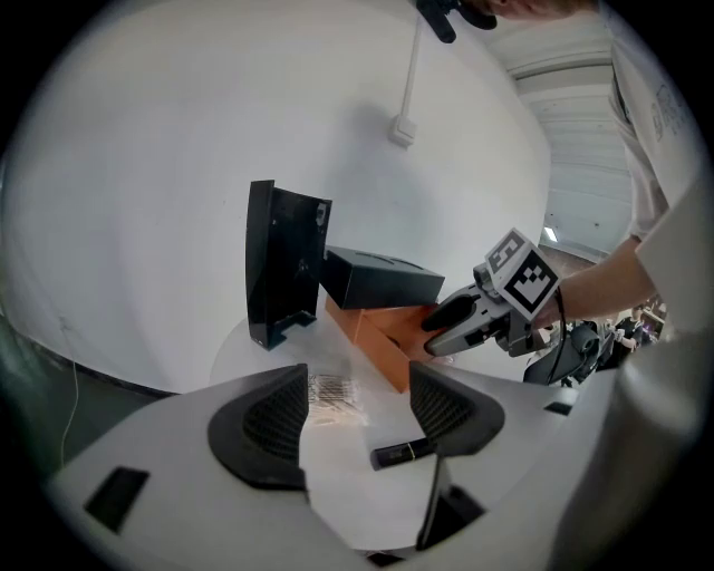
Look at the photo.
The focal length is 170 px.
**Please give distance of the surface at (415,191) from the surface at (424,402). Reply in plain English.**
Straight-line distance, the surface at (415,191) to the surface at (424,402): 68.3 cm.

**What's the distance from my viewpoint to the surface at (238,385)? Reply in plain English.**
From the look of it, the surface at (238,385) is 7.1 cm from the camera.

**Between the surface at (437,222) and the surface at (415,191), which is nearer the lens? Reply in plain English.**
Between the surface at (415,191) and the surface at (437,222), the one closer to the camera is the surface at (415,191).

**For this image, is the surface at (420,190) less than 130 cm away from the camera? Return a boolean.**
true

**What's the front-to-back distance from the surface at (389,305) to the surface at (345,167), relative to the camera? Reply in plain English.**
Depth-wise, the surface at (345,167) exceeds the surface at (389,305) by 18.8 cm.

